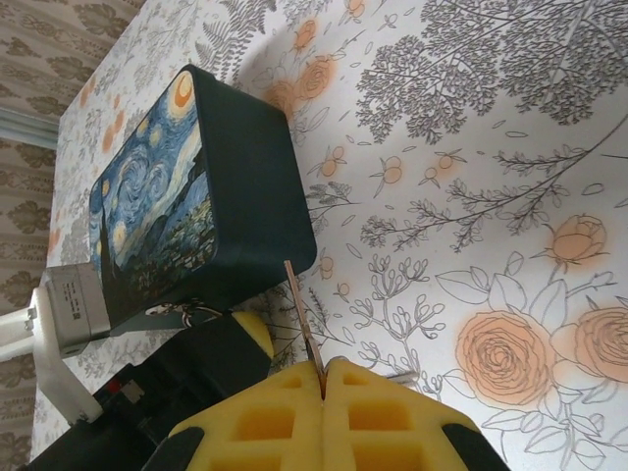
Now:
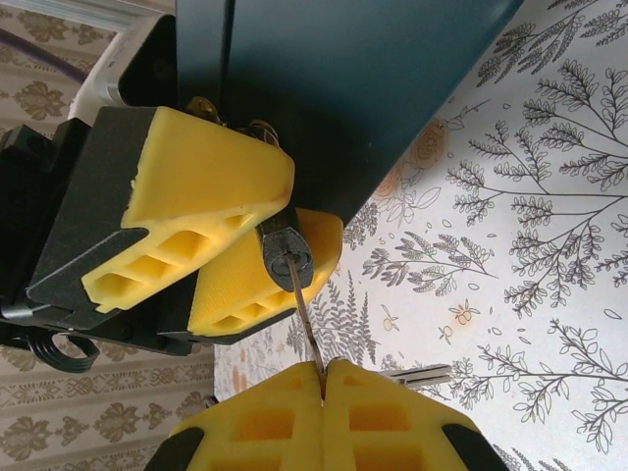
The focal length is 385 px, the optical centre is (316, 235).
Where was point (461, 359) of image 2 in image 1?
hidden
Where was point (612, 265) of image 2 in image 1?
hidden
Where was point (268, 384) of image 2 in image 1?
on the gripper
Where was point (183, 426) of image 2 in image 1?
on the gripper
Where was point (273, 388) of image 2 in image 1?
on the gripper
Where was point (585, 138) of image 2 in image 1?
[288, 294]
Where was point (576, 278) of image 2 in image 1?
hidden
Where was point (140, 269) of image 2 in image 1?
out of view
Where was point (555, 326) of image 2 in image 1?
hidden
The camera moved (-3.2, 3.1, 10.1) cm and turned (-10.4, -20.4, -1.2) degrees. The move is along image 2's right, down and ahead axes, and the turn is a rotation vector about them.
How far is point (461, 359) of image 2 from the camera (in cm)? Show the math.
Match in image 1: hidden, so can't triangulate
Depth by eye ≈ 19.6 cm
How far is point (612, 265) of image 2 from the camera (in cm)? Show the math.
Match in image 1: hidden, so can't triangulate
Depth by eye ≈ 13.7 cm
